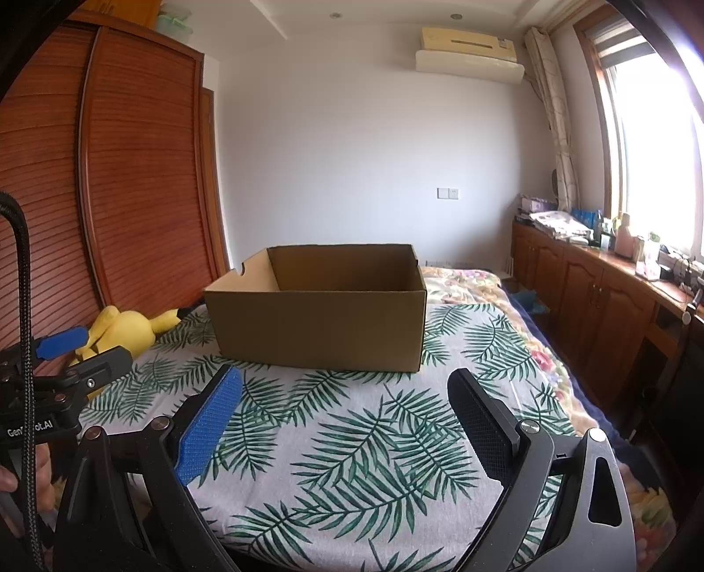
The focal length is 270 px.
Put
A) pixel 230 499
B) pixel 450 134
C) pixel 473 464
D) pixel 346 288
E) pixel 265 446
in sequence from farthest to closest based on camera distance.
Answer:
pixel 450 134 → pixel 346 288 → pixel 265 446 → pixel 473 464 → pixel 230 499

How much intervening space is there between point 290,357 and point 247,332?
0.227ft

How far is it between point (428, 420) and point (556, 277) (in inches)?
63.63

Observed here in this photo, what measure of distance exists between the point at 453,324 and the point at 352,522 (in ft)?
1.208

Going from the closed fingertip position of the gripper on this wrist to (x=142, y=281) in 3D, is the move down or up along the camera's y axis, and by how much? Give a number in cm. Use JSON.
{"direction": "up", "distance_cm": 7.5}

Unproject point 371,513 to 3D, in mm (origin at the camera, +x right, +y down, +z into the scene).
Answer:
(22, 188, 172)

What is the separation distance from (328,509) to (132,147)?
1.207 metres

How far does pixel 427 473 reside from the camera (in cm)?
20.5

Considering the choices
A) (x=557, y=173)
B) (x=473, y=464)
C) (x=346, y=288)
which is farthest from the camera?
(x=557, y=173)

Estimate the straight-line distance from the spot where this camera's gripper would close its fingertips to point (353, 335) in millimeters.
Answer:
206

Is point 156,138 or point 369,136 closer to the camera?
point 156,138

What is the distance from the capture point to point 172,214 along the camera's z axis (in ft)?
3.261

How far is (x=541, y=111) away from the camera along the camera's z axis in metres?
1.437

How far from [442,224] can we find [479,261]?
1.508 ft

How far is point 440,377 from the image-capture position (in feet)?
1.095

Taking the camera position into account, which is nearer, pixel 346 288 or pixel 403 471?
pixel 403 471

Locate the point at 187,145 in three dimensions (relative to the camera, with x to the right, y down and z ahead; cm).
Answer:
(-76.3, -70.7, 101.2)

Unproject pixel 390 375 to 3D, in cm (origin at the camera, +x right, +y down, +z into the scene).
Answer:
(6.1, 11.3, 34.7)

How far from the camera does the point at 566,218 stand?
1.303 meters

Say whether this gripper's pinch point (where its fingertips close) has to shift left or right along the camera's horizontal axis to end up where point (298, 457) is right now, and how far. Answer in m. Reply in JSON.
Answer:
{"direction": "left", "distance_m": 0.048}

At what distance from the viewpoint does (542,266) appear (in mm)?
1474

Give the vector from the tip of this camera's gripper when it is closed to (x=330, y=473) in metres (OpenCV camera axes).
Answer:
(-0.015, 0.136, 0.086)

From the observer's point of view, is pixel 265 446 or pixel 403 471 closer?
pixel 403 471

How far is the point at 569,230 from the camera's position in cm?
119.6

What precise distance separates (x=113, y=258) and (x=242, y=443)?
34.48 inches

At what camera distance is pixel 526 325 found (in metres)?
0.876

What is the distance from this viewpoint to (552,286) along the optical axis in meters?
1.354
